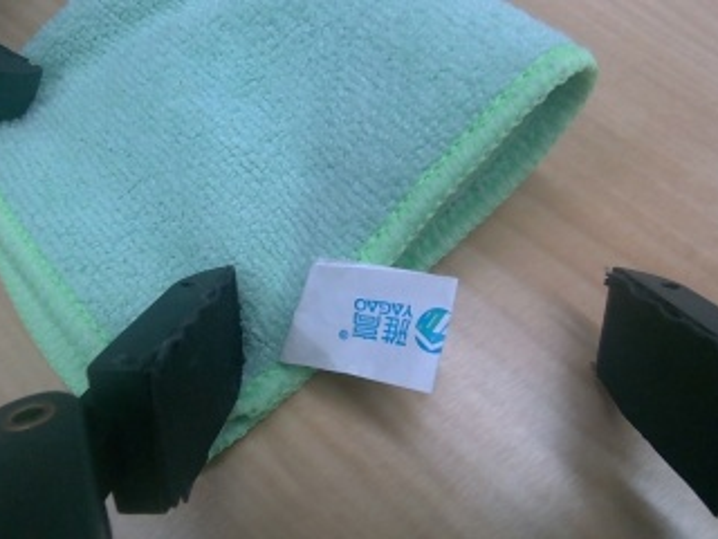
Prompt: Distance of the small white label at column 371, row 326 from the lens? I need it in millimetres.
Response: 83 millimetres.

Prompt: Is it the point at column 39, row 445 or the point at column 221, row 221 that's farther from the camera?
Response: The point at column 221, row 221.

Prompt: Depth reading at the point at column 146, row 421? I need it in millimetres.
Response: 62 millimetres.

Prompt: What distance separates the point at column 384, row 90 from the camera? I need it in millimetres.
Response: 93 millimetres.

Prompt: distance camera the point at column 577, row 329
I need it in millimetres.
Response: 104 millimetres.

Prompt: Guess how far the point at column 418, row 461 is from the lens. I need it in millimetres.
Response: 96 millimetres.

